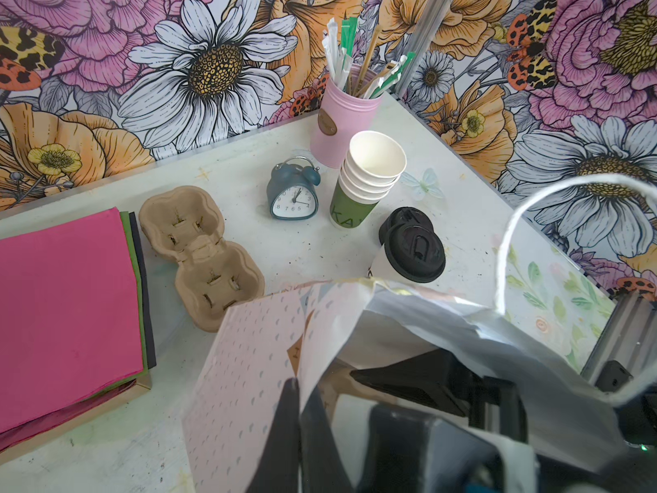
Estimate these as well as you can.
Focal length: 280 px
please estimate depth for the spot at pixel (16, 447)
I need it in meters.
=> About 0.247 m.
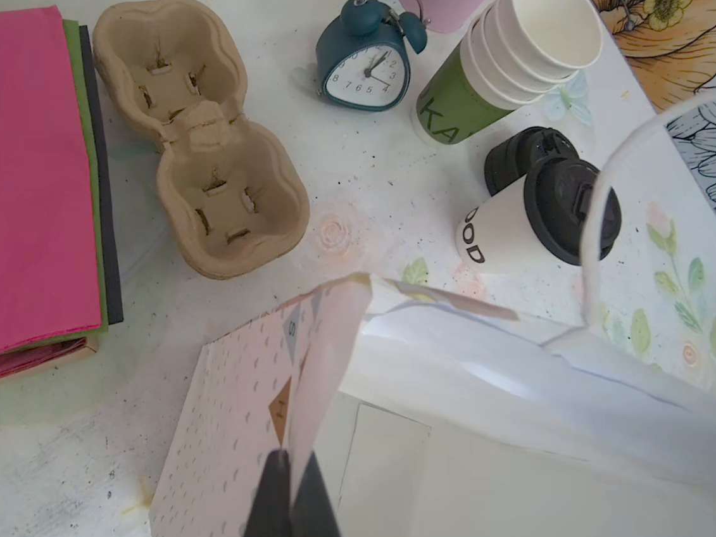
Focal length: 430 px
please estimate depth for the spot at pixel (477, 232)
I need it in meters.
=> About 0.432 m.
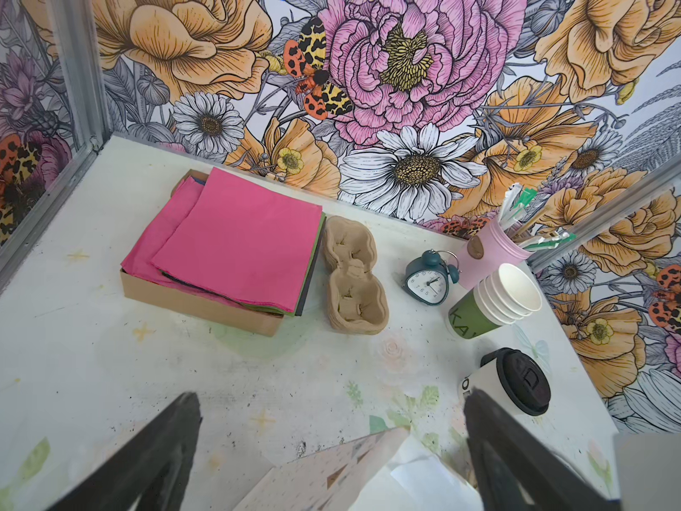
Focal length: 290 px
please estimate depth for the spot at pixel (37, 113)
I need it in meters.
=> About 0.390 m.
